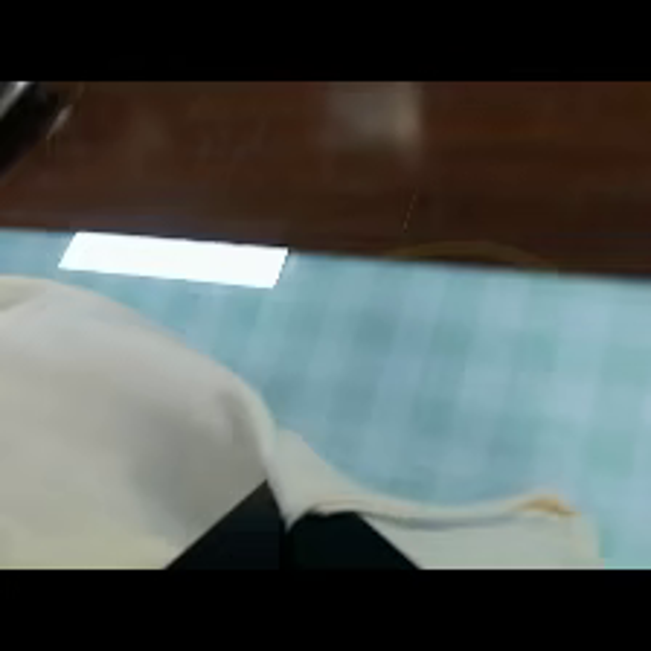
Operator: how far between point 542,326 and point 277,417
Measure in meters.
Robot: 0.253 m.
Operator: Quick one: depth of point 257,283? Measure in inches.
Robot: 27.9 in.
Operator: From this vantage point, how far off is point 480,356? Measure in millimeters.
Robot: 591 mm.
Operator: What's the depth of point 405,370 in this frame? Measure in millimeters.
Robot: 612 mm.
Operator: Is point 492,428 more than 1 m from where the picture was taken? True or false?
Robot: False.
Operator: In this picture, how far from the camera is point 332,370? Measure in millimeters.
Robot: 638 mm.
